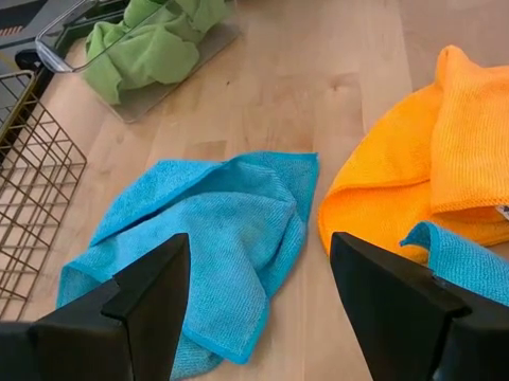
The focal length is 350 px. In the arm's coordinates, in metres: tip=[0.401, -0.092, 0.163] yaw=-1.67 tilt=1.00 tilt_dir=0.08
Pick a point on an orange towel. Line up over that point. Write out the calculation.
Orange towel: pixel (459, 155)
Where the gripper would land: (308, 357)
Offset right in the image ≈ 0.124 m
Offset up in the image ≈ 0.110 m
Image right, in the arm's axes = (cos(yaw), sin(yaw)) = (cos(-1.67), sin(-1.67)) = (-0.099, -0.995)
Image up, in the arm's axes = (-sin(yaw), cos(yaw)) = (0.995, -0.099)
Move = offset right × image right + offset up × image up = 0.124 × (-0.099, -0.995) + 0.110 × (0.995, -0.099) = (0.097, -0.134) m
Goal = tip + move = (0.401, -0.092) + (0.097, -0.134) = (0.498, -0.226) m
Distance to move = √(0.097² + (-0.134)²) = 0.165 m
Already lined up (within 0.02 m)? 0.165 ≥ 0.02, so no
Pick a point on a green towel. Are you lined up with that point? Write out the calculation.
Green towel: pixel (151, 56)
Where the gripper would land: (308, 357)
Offset right in the image ≈ -0.135 m
Offset up in the image ≈ 0.328 m
Image right, in the arm's axes = (cos(yaw), sin(yaw)) = (cos(-1.67), sin(-1.67)) = (-0.099, -0.995)
Image up, in the arm's axes = (-sin(yaw), cos(yaw)) = (0.995, -0.099)
Move = offset right × image right + offset up × image up = -0.135 × (-0.099, -0.995) + 0.328 × (0.995, -0.099) = (0.340, 0.102) m
Goal = tip + move = (0.401, -0.092) + (0.340, 0.102) = (0.741, 0.010) m
Distance to move = √(0.340² + 0.102²) = 0.355 m
Lined up (within 0.02 m)? 0.355 ≥ 0.02, so no
